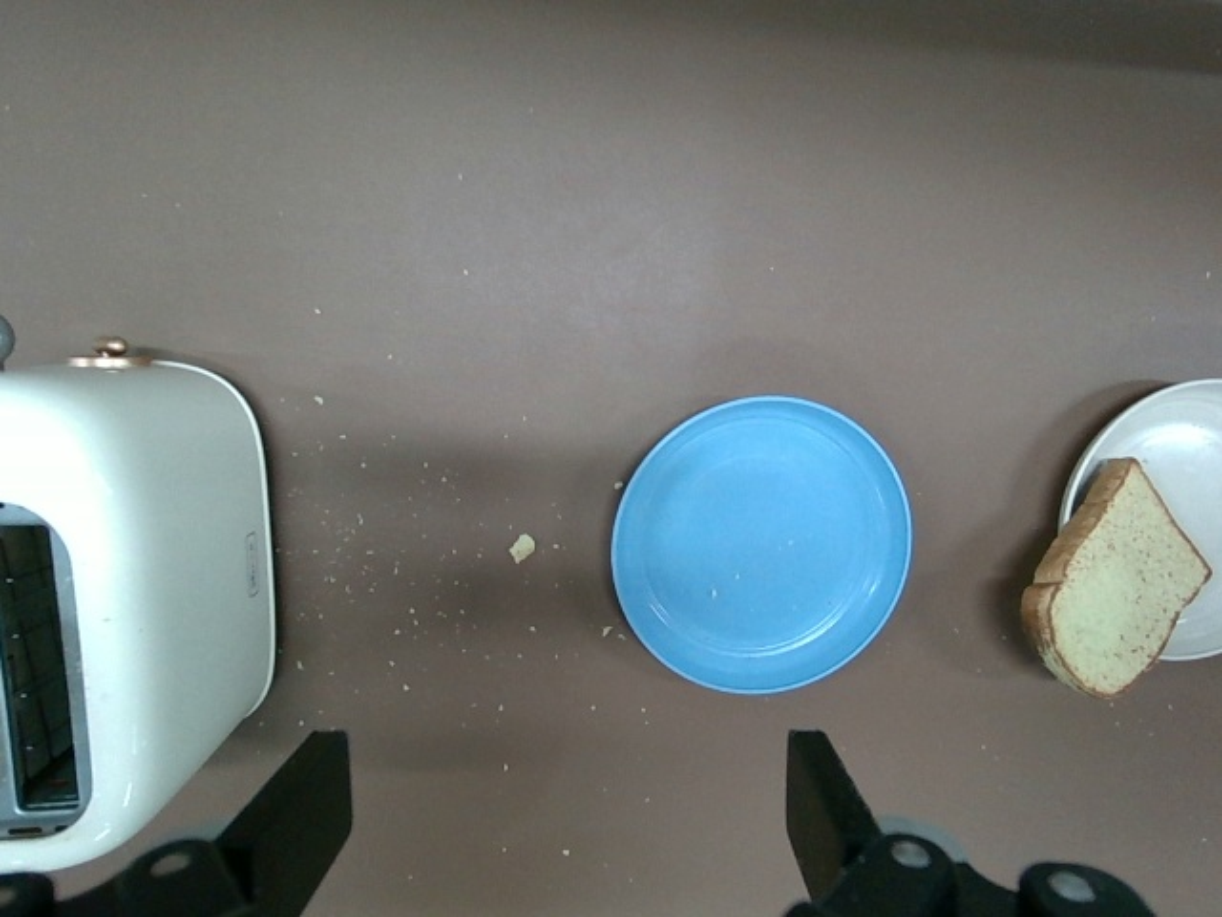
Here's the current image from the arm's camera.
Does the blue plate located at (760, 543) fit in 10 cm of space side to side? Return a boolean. false
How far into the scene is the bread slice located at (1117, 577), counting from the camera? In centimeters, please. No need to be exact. 49
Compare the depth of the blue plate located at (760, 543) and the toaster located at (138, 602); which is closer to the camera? toaster
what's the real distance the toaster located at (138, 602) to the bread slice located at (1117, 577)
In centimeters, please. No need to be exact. 56
